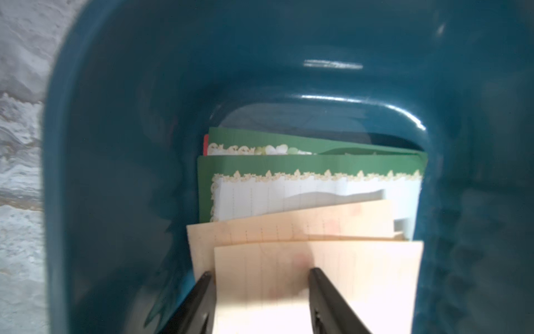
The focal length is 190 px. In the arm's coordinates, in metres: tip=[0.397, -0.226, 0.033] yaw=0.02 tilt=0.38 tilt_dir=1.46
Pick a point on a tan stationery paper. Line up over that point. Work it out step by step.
Tan stationery paper: pixel (355, 220)
Spot straight below the gripper: (262, 276)
Error right in the picture ≈ 0.047 m
Error up in the picture ≈ 0.027 m
Picture right, in the arm's axes = (cos(yaw), sin(yaw)) = (cos(0.02), sin(0.02)) = (1.000, 0.020)
Picture up, in the arm's axes = (-sin(yaw), cos(yaw)) = (-0.020, 1.000)
Move = error right × picture right + error up × picture up = 0.047 × (1.000, 0.020) + 0.027 × (-0.020, 1.000) = (0.046, 0.028) m
New position = tip + move = (0.397, -0.226) + (0.046, 0.028) = (0.443, -0.198) m
Distance to move = √(0.046² + 0.028²) = 0.054 m
Lined up already (within 0.02 m)? 0.054 ≥ 0.02, so no
